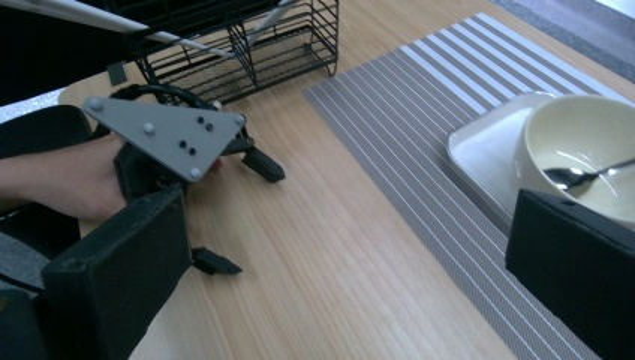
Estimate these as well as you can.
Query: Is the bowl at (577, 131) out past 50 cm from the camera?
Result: no
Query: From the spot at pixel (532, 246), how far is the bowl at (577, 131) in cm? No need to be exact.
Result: About 29 cm apart.
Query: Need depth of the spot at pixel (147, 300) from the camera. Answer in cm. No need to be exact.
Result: About 7 cm from the camera.
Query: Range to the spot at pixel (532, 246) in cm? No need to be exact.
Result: Around 8 cm.
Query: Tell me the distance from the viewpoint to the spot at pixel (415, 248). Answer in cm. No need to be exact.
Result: Estimated at 28 cm.
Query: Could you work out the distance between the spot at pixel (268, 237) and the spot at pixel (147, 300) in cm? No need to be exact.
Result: That's roughly 23 cm.
